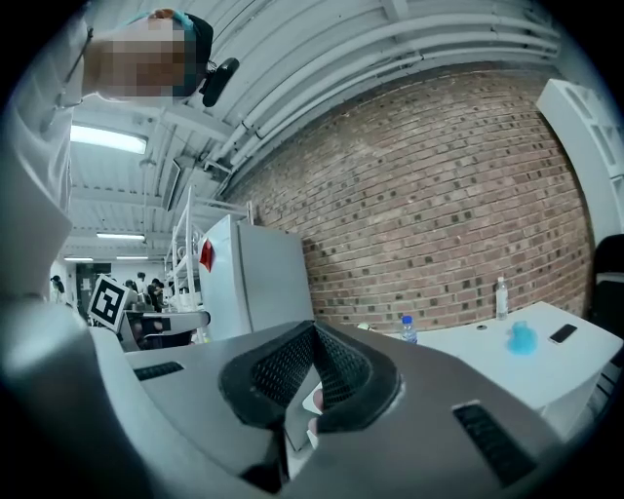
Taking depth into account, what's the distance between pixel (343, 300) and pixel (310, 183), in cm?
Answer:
The distance is about 89.3 cm.
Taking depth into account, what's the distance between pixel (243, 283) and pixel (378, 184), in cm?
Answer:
The distance is about 91.5 cm.
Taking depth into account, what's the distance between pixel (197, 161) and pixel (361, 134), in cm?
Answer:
The distance is about 190.3 cm.
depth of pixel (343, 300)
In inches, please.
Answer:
That's 36.4 in.
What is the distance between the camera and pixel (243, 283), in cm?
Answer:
Depth: 60.3 cm.
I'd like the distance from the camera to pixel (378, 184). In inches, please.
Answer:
It's about 32.0 in away.
